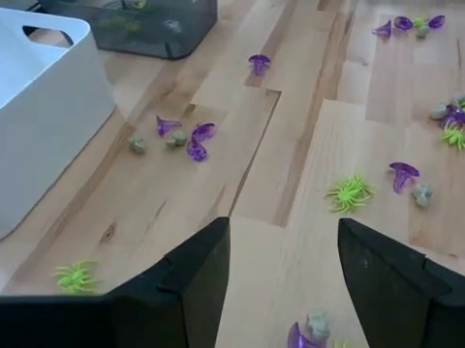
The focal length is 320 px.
which side of the image does the green spider at pixel (352, 191) need to move toward to line up with the gripper?
left
Where is the lime-green spider at pixel (457, 136) vertically in the frame compared to the green spider at pixel (352, 191), up or down?
up
Where the green spider at pixel (352, 191) is the reference, is the lime-green spider at pixel (457, 136) right or left of it in the photo?
right
are the fingers sitting to the left of the small purple trinket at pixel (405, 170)? True or false?
True
